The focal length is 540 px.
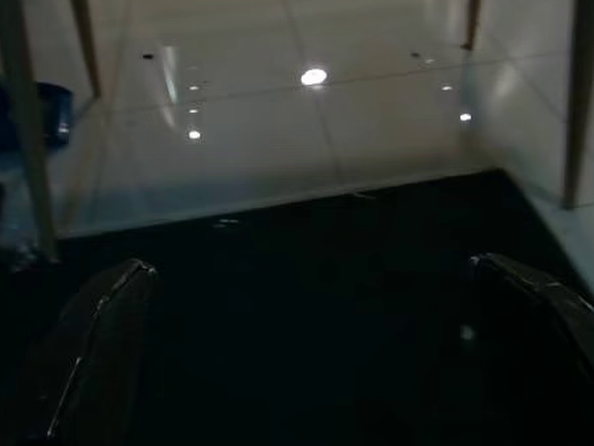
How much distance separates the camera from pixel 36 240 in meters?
1.11

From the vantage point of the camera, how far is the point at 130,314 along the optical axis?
3.66 inches

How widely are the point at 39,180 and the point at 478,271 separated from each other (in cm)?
97.5

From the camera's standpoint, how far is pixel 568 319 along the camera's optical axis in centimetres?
8.2

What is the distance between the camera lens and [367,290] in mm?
973

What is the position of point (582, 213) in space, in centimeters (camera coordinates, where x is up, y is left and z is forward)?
(1.9, -55.9, 109.2)

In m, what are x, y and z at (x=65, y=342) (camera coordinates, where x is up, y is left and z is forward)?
(-0.017, 0.033, 0.077)

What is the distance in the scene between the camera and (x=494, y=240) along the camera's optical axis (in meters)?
1.04

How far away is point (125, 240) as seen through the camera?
1.09 meters

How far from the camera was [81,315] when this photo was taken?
0.271ft

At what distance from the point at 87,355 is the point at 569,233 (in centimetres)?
112.5

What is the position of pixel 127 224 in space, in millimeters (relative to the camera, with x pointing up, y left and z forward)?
(-3, 355, 1125)

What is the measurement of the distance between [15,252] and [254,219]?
0.49 m

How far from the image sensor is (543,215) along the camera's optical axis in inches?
42.87

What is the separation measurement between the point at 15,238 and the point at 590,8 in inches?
44.92

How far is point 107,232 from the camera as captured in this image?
1111 mm
